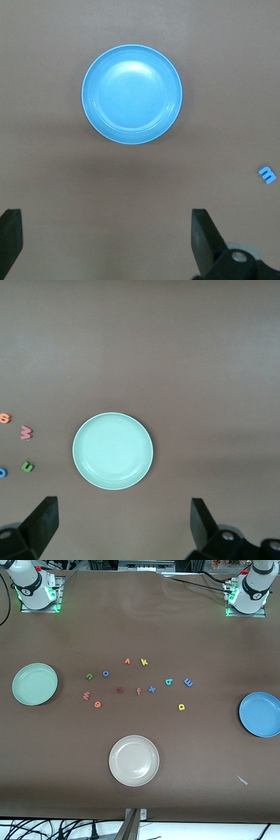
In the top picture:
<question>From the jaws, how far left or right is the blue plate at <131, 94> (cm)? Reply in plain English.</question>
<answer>The sideways correction needed to align the end effector with the blue plate at <131, 94> is 2.1cm to the right.</answer>
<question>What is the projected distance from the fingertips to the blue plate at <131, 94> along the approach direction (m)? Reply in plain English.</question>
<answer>The forward offset of the blue plate at <131, 94> from the gripper's fingertips along the tool axis is 0.421m.</answer>
